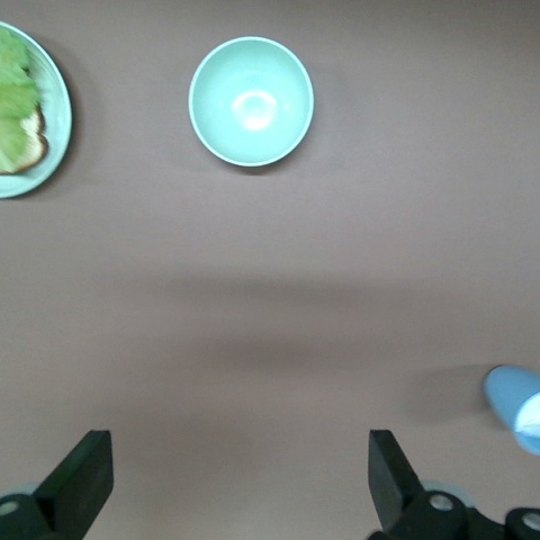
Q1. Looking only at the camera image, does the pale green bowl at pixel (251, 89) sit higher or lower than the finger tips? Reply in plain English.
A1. In the camera image, the pale green bowl at pixel (251, 89) appears higher than the finger tips.

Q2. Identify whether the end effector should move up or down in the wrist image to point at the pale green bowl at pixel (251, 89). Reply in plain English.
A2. It has to go up to point at the pale green bowl at pixel (251, 89).

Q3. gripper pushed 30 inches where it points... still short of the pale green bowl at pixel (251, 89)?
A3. no

